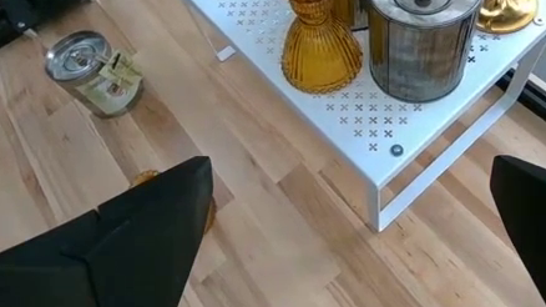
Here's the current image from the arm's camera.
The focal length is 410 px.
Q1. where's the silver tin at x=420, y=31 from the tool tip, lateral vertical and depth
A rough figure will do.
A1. 51 mm right, 9 mm up, 151 mm forward

